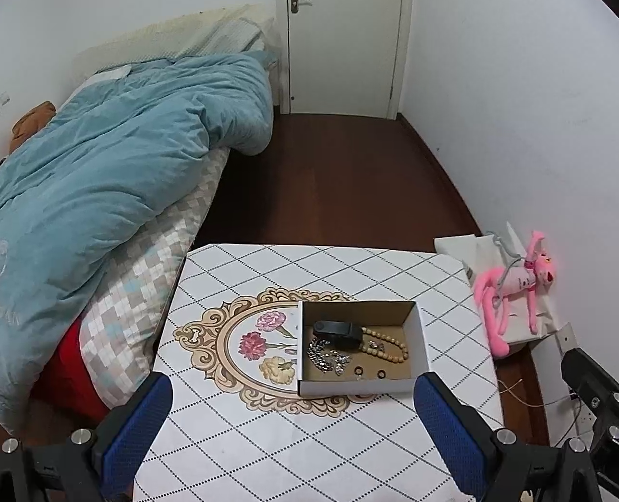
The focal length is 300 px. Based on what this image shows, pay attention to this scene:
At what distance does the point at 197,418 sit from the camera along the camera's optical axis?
1.140ft

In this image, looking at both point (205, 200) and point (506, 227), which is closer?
point (205, 200)

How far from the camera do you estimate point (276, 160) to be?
165.1 centimetres

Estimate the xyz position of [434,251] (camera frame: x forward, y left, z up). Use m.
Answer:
(1.224, -0.553, 0.011)

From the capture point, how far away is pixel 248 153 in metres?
1.144

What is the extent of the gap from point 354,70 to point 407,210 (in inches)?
51.02

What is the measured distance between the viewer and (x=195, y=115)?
2.126 ft

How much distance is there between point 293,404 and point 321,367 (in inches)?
2.79

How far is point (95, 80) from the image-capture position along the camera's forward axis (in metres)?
1.422

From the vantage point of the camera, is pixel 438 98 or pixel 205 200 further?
pixel 438 98

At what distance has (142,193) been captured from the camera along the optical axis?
1.612 ft

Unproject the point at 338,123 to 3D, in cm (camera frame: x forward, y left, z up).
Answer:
(208.4, -22.6, 97.0)

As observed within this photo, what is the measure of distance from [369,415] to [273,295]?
10.07 inches

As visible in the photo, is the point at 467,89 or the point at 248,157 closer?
the point at 467,89

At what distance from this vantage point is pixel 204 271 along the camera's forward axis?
1.740 feet

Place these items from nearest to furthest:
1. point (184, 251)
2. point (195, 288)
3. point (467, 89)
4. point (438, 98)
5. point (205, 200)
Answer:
point (195, 288) → point (184, 251) → point (205, 200) → point (467, 89) → point (438, 98)

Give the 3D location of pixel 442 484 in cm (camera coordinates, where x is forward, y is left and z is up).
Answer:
(28.8, -19.8, -32.0)

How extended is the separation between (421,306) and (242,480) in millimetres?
408

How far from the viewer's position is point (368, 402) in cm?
37.9

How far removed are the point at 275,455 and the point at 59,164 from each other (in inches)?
40.04

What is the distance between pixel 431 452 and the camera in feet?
1.059

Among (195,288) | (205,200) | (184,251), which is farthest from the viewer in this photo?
(205,200)

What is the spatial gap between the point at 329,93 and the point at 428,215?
133.0 centimetres
